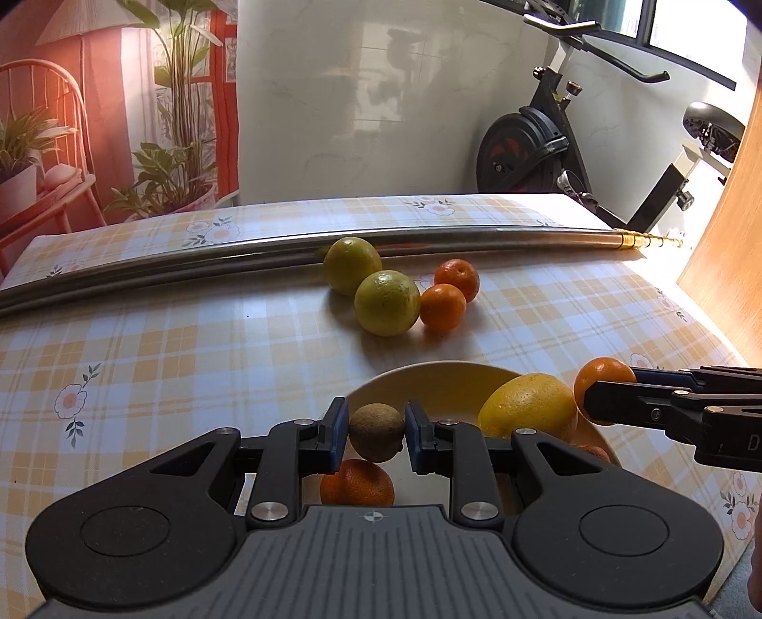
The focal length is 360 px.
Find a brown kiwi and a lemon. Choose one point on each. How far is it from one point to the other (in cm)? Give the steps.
Brown kiwi: at (376, 431), depth ≈ 13.0 cm
Lemon: at (526, 412), depth ≈ 16.6 cm
Gap in the image plane ≈ 7.7 cm
Depth gap = 16.6 - 13.0 = 3.6 cm
Distance = √(gap in the image plane² + depth gap²) = √(7.7² + 3.6²) = 8.5 cm
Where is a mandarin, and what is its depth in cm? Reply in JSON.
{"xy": [357, 484], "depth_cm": 15.0}
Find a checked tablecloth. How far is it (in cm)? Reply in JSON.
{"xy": [166, 343], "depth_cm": 23.6}
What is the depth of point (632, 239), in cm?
43.5
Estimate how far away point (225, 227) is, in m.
0.364
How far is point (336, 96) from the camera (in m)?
1.138
